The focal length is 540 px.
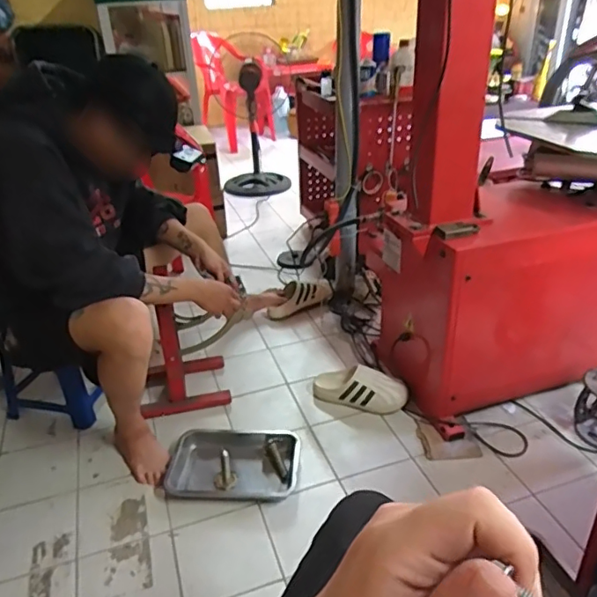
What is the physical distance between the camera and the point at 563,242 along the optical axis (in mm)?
1416

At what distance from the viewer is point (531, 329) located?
1.578 m

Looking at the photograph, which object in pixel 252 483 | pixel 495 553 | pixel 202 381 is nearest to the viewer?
pixel 495 553

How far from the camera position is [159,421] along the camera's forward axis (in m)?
1.473

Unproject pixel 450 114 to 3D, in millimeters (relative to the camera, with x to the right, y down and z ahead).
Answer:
(312, -379, 1120)

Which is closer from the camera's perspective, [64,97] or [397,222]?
[64,97]

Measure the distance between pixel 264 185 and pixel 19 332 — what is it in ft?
6.100

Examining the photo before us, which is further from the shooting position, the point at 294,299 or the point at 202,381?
the point at 294,299

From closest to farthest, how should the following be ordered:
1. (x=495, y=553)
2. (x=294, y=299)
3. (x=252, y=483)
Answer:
(x=495, y=553)
(x=252, y=483)
(x=294, y=299)

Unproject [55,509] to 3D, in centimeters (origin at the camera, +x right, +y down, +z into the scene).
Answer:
(-54.6, 47.5, 122.6)

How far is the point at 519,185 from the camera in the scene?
1.451 metres

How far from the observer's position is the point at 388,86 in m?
1.758

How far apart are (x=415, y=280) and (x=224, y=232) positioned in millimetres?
1275

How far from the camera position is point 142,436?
4.313 ft

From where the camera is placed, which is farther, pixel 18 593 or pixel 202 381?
pixel 202 381

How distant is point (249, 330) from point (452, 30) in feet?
3.581

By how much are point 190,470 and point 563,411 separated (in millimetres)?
973

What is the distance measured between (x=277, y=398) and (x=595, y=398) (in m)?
0.829

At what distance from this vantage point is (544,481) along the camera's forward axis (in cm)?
125.5

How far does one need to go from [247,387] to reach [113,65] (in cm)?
91.1

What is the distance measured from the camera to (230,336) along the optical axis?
5.801ft

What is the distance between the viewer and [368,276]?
195.6cm

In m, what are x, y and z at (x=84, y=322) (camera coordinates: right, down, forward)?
(-0.427, 0.048, 1.084)
